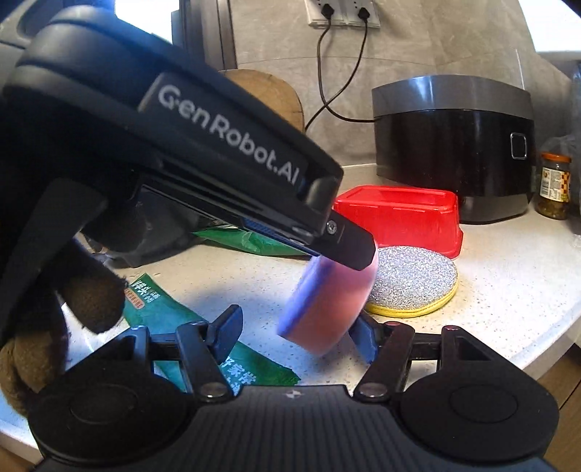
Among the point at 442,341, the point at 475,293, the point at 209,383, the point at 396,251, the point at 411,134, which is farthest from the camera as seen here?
the point at 411,134

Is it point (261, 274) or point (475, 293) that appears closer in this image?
point (475, 293)

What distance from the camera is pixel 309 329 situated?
0.414ft

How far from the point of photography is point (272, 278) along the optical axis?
286 millimetres

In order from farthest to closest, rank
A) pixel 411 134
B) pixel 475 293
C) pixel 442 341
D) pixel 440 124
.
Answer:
pixel 411 134
pixel 440 124
pixel 475 293
pixel 442 341

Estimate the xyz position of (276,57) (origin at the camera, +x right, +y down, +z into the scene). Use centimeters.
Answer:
(-4.5, -45.7, 53.7)

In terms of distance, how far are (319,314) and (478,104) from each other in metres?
0.359

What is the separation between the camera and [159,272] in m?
0.342

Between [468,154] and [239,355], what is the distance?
0.371 metres

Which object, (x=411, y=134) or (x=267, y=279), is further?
(x=411, y=134)

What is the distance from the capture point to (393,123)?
41.7cm

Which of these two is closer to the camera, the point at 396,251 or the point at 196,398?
the point at 196,398

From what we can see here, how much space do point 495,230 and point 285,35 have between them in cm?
61.8

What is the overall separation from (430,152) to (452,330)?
349mm

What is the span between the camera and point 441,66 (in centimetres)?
57.3

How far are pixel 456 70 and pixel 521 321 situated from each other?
70.6 cm

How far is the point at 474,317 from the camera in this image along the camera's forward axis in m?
0.173

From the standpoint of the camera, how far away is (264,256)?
341mm

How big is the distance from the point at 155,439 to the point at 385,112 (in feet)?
1.718

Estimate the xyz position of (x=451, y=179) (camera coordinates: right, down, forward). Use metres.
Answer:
(0.227, -0.098, 0.337)

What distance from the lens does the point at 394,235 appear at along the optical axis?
29.5 cm

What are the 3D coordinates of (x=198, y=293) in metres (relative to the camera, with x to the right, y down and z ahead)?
(-0.103, 0.049, 0.274)

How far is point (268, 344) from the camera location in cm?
19.1
